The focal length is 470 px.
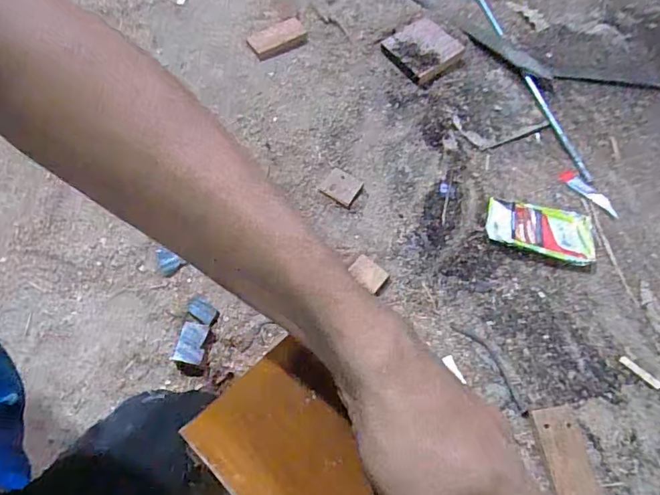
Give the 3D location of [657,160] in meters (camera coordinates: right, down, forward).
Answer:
(0.388, -0.103, 0.562)

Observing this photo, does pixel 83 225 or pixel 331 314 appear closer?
pixel 331 314

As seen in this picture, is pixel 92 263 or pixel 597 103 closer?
pixel 92 263

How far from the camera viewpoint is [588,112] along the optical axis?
59.1 cm

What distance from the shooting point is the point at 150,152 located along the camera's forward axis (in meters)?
0.20

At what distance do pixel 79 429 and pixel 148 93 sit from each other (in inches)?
13.26

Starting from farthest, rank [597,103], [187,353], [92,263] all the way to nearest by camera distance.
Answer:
[597,103] > [92,263] > [187,353]

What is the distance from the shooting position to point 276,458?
0.24 metres

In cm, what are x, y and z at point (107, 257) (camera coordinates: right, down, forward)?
(-23.1, 1.1, 49.3)

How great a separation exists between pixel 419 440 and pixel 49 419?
1.198ft

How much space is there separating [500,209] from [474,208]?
0.087ft

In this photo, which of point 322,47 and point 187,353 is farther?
point 322,47

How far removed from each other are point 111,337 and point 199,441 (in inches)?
10.53

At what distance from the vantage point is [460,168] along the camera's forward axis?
1.809 feet

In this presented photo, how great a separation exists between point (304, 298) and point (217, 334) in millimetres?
272

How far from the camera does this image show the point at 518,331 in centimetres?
46.0

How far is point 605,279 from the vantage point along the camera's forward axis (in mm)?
487

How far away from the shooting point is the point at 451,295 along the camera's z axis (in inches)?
18.78

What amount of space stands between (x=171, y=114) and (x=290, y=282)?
0.09 m

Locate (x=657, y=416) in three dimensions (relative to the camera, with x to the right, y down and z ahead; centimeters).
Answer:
(29.4, 15.2, 42.6)

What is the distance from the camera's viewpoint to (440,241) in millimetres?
506

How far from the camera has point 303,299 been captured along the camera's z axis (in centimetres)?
20.4

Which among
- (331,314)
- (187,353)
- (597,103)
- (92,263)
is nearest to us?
(331,314)
